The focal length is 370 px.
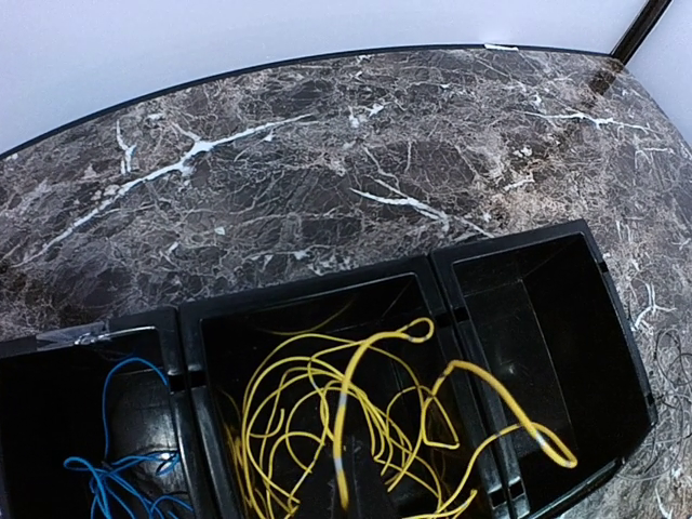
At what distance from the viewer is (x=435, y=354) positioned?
0.170 metres

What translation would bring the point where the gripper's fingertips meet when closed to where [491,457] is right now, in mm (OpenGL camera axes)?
(67, -34, -48)

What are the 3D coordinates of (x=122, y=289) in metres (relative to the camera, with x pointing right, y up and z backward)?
(-0.151, -0.020, -0.232)

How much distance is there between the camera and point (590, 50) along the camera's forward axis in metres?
0.512

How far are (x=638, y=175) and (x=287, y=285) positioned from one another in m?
0.459

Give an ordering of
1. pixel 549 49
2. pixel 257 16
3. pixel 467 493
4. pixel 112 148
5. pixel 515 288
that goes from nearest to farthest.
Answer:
pixel 467 493, pixel 515 288, pixel 112 148, pixel 257 16, pixel 549 49

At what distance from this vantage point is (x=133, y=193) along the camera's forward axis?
26.4 centimetres

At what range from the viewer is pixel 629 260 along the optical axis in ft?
0.964

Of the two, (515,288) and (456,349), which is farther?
(515,288)

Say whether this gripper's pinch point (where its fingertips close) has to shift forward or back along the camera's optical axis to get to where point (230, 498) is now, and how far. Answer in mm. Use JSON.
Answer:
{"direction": "forward", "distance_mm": 31}

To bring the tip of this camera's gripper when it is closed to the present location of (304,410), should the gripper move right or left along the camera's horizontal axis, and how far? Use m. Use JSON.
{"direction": "left", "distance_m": 0.022}

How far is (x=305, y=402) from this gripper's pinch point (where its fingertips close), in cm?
12.4

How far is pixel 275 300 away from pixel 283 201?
0.424 feet

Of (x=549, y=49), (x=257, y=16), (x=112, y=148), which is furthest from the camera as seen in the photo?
(x=549, y=49)

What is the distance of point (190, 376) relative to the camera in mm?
143

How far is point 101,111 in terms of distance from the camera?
0.311m

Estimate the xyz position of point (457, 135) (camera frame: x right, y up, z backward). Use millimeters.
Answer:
(114, 118, -325)

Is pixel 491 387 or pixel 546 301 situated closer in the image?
pixel 491 387

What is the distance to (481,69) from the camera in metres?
0.382

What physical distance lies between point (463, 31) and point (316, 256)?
0.386 m

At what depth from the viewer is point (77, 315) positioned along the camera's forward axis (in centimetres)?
22.0

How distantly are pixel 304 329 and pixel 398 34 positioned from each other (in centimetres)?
37.4

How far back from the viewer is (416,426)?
0.684 ft

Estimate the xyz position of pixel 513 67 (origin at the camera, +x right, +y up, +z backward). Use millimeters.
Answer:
(227, 250, -398)

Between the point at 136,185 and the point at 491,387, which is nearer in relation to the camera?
the point at 491,387

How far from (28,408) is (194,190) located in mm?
194

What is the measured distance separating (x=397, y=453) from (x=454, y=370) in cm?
8.2
